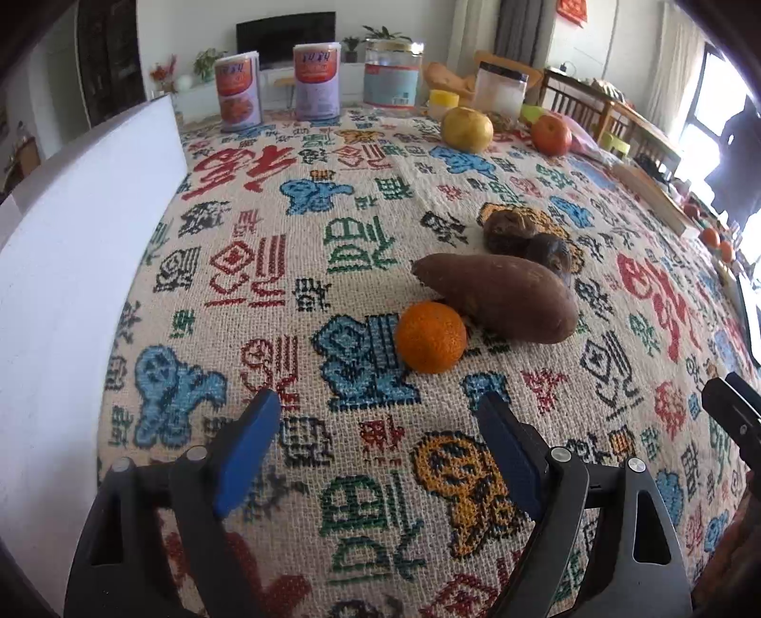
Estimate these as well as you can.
Cutting a taut straight cable from the camera to each object, which object, the brown sweet potato or the yellow pear, gets the longer cable? Answer in JSON. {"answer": "the yellow pear"}
If a scanner bar swept this photo starting at its right side, which would it pass over sooner, the red apple or the small orange seen at (431, 337)? Answer in JSON. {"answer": "the red apple"}
Which would a tape measure from the camera show a smaller reading for, the yellow pear or the brown sweet potato? Answer in JSON. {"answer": "the brown sweet potato"}
Should the camera swing left or right to bring the brown sweet potato toward the centre of the view? Answer in JSON. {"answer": "right"}
If your eyes travel up the frame, which of the small orange seen at (431, 337) or the yellow pear is the final one they meet? Answer in JSON. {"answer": "the yellow pear"}
Which way, left or right, should the red apple be pushed, as seen from the camera, to bring it to the middle of the picture? Answer in JSON. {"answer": "left"}
